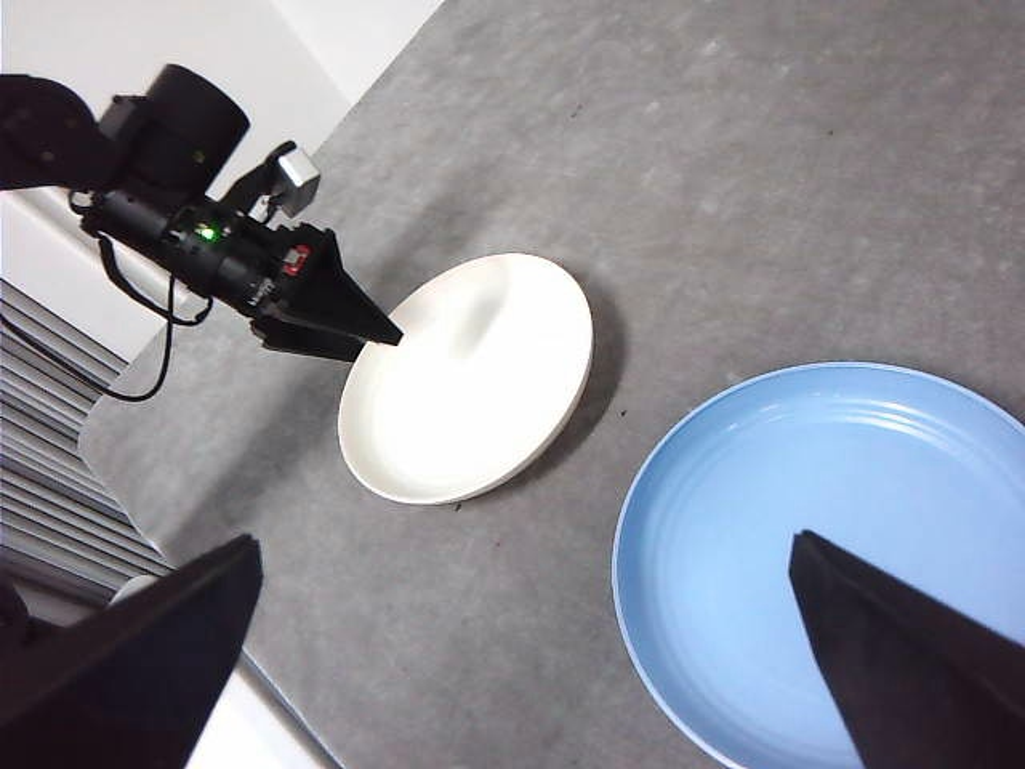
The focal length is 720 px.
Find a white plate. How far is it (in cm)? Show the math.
Pixel: (446, 412)
Opposite edges: (378, 494), (559, 267)
Size in pixels = √((559 - 378)² + (494 - 267)²) = 290 px
Actual size ≈ 19.5 cm
Depth = focal length · actual size / size in pixels = 720 · 19.5 / 290 = 48.4 cm
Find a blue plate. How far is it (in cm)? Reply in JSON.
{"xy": [888, 460], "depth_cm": 34.9}
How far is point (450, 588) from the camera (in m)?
0.429
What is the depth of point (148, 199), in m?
0.397
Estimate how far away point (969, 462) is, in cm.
32.9
